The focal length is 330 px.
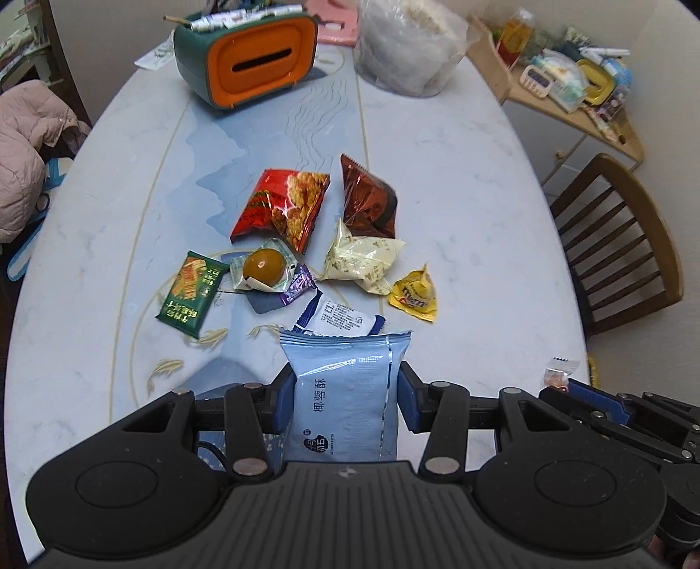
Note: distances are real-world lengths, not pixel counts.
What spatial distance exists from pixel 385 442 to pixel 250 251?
0.915 feet

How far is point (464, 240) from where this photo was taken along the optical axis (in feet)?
1.340

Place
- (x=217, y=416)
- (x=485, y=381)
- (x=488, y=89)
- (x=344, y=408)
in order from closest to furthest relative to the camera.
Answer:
1. (x=217, y=416)
2. (x=344, y=408)
3. (x=485, y=381)
4. (x=488, y=89)

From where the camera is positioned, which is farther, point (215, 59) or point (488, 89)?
point (488, 89)

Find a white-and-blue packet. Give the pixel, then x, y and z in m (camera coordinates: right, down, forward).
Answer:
[337, 317], at (-0.009, 0.024, 0.324)

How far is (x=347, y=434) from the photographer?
0.128m

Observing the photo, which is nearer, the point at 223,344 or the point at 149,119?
the point at 223,344

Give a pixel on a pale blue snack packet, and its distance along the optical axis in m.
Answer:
(345, 389), 0.132 m

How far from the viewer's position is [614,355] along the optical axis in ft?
2.661

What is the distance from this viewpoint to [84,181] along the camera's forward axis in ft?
1.148

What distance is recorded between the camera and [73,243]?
1.036 feet

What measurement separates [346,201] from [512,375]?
27.9 cm

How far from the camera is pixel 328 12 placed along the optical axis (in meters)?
0.602

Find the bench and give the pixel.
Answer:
(459, 184)

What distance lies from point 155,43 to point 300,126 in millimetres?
724

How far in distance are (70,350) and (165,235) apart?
0.182 m

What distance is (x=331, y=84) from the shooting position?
49.9 centimetres

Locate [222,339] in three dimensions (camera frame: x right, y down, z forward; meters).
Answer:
(-0.125, 0.047, 0.313)

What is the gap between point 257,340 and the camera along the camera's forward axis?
31.9 centimetres

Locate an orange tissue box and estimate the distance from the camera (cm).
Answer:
(248, 59), 36.0 cm

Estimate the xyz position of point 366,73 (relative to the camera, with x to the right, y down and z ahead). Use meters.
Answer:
(0.037, -0.406, 0.510)
